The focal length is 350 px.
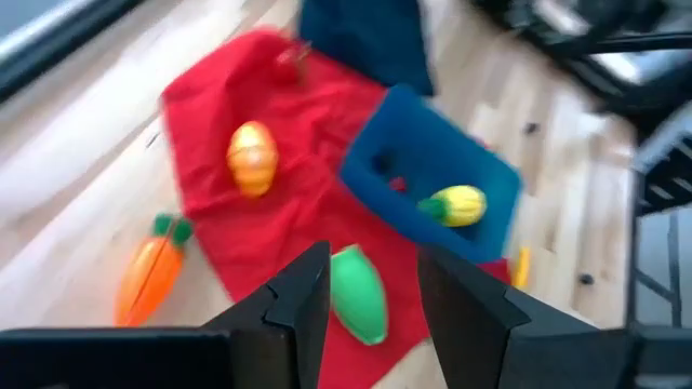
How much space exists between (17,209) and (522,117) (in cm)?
62.7

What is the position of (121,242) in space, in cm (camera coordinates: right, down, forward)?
(-19.4, 3.8, 29.7)

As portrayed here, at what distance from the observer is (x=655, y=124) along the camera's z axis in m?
0.647

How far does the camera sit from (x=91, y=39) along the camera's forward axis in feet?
1.134

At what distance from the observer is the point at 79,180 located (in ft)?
0.988

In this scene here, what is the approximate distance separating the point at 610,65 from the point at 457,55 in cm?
38.0

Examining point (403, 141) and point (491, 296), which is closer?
point (491, 296)

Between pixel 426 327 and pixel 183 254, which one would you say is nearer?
pixel 183 254

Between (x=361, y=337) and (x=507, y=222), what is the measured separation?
19.4 centimetres

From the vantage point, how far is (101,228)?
0.969 ft

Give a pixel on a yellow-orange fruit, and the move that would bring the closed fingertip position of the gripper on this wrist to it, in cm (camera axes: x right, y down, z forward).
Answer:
(251, 157), offset (-10.0, -5.7, 21.8)

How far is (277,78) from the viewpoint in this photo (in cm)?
40.0

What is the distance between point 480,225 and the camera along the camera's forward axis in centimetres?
41.1

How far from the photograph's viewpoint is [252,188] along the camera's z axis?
0.336 m

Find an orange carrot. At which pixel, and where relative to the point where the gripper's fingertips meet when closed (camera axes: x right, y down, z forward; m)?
[146, 275], offset (-0.163, 0.040, 0.154)

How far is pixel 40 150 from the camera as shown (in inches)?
11.72

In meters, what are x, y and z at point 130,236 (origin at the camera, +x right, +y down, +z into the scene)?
(-0.189, 0.033, 0.302)

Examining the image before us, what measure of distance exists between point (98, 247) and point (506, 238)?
14.78 inches

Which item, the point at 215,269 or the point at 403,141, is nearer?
the point at 215,269
